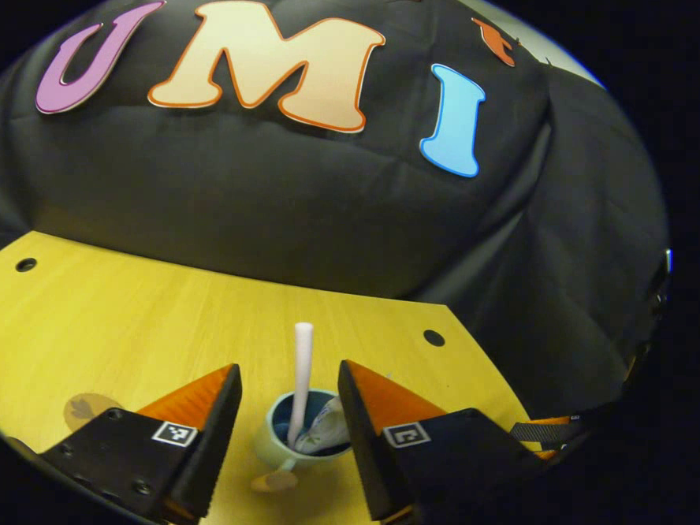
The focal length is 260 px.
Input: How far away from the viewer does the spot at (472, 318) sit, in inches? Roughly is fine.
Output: Close to 24 inches.
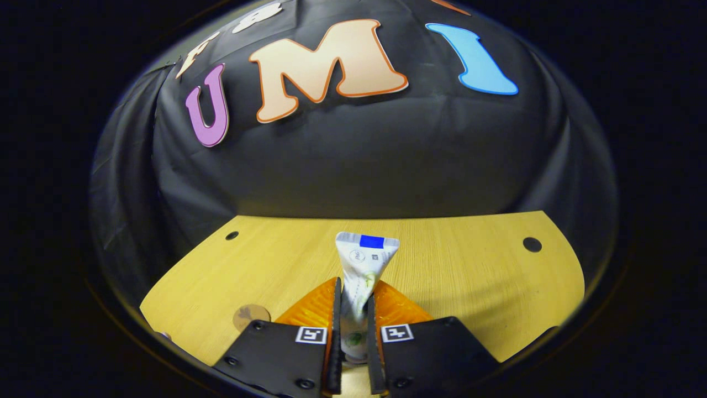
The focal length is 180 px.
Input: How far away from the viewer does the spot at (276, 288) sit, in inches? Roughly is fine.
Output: Close to 10 inches.
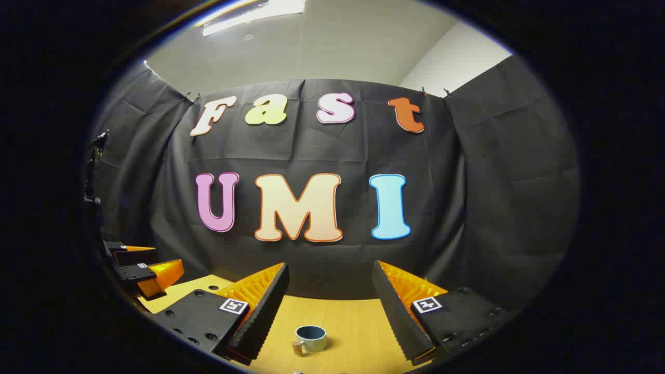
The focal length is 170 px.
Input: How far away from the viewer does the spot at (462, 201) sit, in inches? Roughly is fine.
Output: Close to 24 inches.
